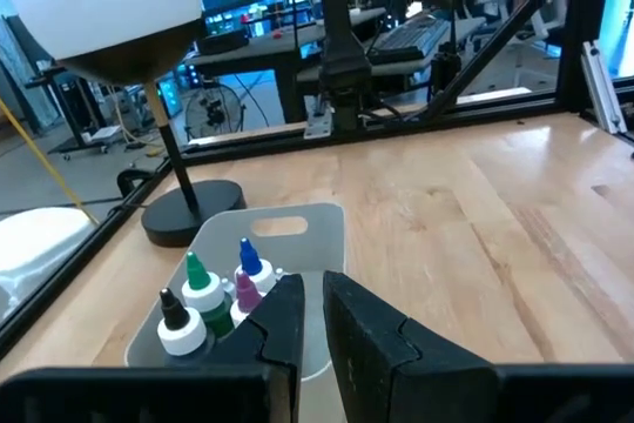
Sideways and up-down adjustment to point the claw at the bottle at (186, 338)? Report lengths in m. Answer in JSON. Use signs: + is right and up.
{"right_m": -0.063, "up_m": -0.092}
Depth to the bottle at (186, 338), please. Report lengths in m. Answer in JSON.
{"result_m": 0.228}
